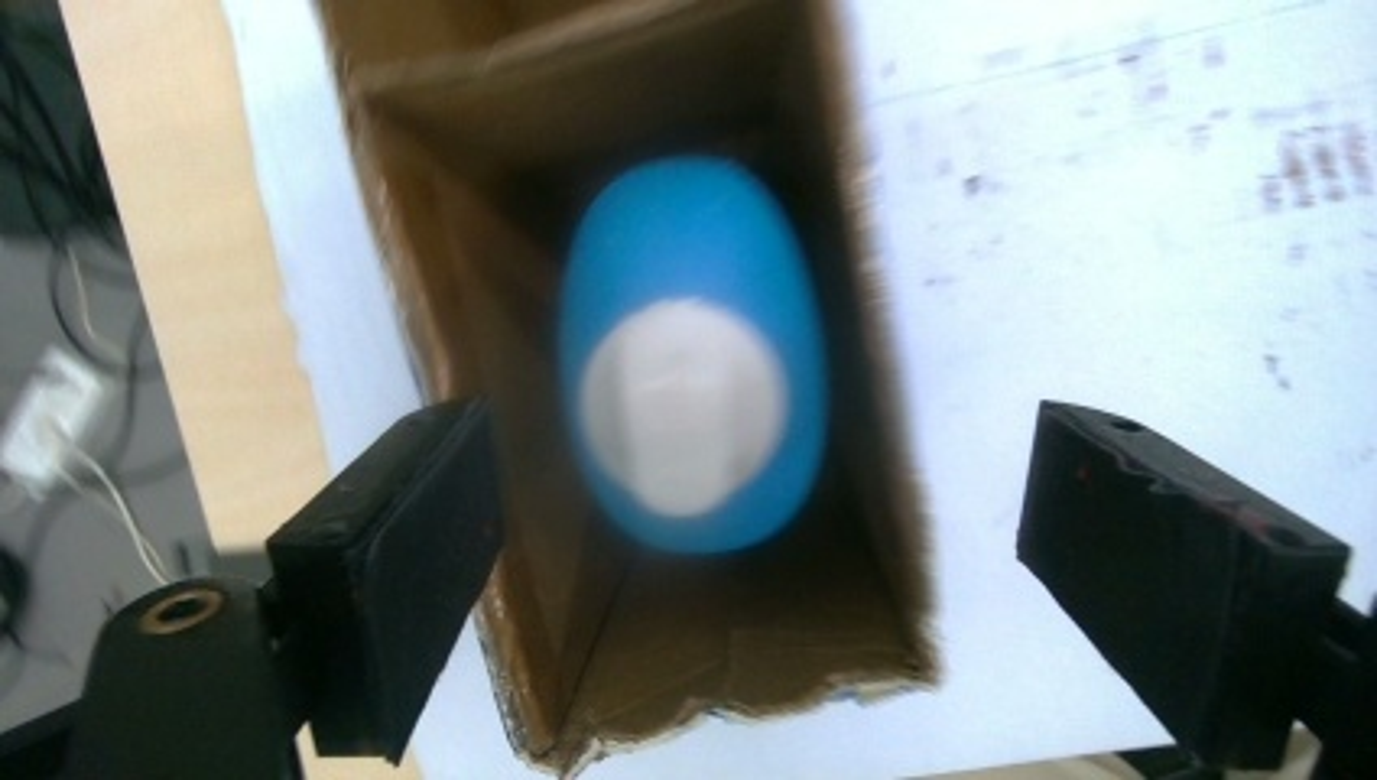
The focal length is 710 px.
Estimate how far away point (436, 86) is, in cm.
15.1
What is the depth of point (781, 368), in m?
0.14
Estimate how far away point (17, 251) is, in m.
1.05
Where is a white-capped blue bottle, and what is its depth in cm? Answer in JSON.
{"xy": [690, 323], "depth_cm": 13.5}
